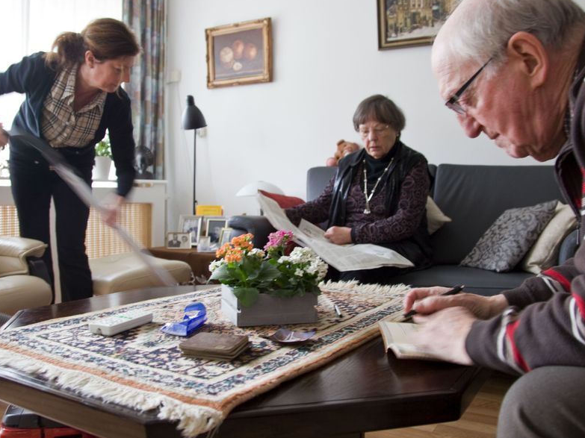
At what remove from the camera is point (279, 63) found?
350 centimetres

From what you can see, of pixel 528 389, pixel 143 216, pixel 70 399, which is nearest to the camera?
pixel 528 389

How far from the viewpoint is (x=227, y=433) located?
0.65 metres

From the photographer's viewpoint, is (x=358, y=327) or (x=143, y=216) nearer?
(x=358, y=327)

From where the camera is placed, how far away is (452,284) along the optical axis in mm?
2022

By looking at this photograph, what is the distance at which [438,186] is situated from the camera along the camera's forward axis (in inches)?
105

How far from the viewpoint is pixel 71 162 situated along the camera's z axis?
208 cm

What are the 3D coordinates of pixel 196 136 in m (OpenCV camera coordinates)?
(-0.68, -0.59, 3.86)

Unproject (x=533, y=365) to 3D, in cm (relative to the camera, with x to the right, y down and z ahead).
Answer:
(27, 16, 61)

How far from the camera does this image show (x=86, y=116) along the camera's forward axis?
204cm

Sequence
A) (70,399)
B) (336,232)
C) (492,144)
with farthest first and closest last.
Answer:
(492,144) → (336,232) → (70,399)

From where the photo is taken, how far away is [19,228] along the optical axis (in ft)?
6.83

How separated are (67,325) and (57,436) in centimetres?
20

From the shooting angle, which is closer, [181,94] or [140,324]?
[140,324]

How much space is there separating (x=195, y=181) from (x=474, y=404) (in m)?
2.59

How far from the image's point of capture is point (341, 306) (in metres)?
1.26

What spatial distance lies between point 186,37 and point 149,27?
269mm

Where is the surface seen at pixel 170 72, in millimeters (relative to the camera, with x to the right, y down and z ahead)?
(-881, -1061, 3920)

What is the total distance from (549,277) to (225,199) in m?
2.99

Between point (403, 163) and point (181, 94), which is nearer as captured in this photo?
point (403, 163)

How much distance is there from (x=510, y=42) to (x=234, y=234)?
1.73 metres

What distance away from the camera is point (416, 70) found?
10.0 feet

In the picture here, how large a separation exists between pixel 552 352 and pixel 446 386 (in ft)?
0.61
